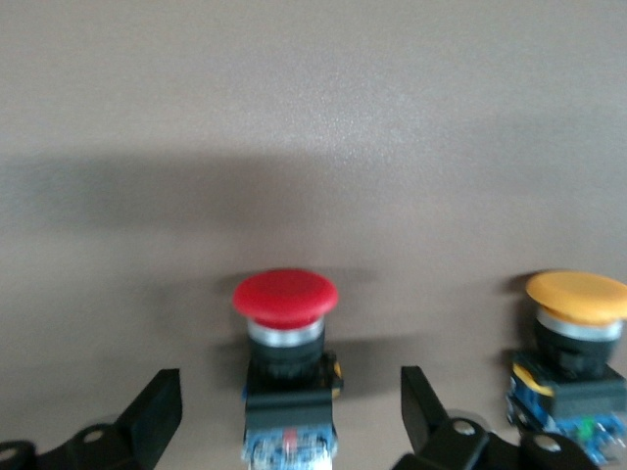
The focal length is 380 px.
The camera's distance to the button at <285, 299> comes out to 13.3 centimeters.
From the viewpoint of this photo, point <310, 30> is 13.9 centimeters away.
The camera sees point <24, 180> at a depth of 13.9 centimeters.
